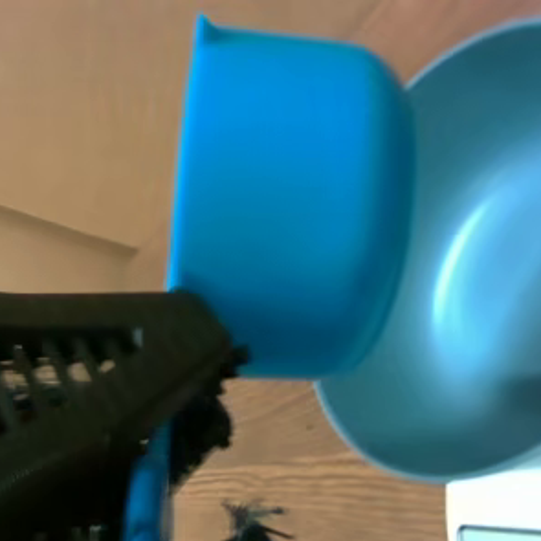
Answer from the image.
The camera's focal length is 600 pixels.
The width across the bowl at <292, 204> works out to 0.042 meters.
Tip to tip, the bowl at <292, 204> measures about 0.066 meters.
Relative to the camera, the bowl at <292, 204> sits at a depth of 0.103 meters.
